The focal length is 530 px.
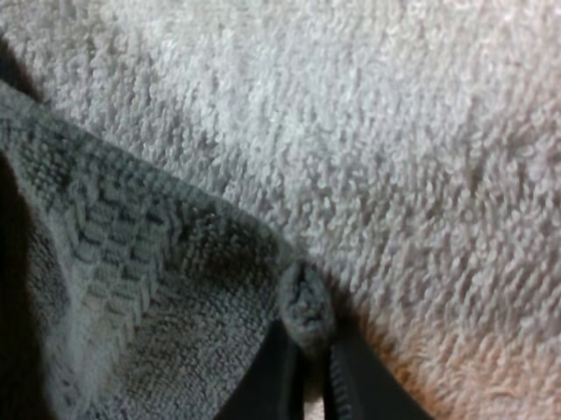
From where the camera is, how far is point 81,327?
5.67 inches

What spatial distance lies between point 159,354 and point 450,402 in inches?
2.79

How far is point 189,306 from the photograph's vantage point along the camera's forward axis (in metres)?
0.130

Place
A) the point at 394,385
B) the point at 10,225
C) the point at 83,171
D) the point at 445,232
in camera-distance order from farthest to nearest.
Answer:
the point at 10,225
the point at 83,171
the point at 445,232
the point at 394,385

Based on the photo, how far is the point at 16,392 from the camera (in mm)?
171

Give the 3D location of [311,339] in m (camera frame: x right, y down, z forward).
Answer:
(0.005, 0.022, 0.097)

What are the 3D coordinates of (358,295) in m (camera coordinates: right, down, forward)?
(0.015, 0.017, 0.115)

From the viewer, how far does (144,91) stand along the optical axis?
0.407ft

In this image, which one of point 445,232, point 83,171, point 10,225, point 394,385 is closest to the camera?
point 394,385

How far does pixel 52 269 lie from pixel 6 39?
6.2cm

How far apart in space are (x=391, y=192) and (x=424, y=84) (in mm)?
21

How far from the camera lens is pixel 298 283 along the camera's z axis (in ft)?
0.356

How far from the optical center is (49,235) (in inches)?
5.66

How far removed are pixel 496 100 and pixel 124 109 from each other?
83 millimetres

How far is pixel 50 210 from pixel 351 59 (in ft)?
0.271

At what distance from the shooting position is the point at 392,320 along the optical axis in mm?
114

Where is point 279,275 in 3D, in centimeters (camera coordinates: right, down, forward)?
(-0.2, 1.3, 11.7)

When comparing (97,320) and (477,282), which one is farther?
(97,320)

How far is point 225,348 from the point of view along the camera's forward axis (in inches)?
5.16

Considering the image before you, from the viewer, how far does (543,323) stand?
100mm

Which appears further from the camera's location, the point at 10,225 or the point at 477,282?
the point at 10,225

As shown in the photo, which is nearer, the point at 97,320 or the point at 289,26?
the point at 289,26
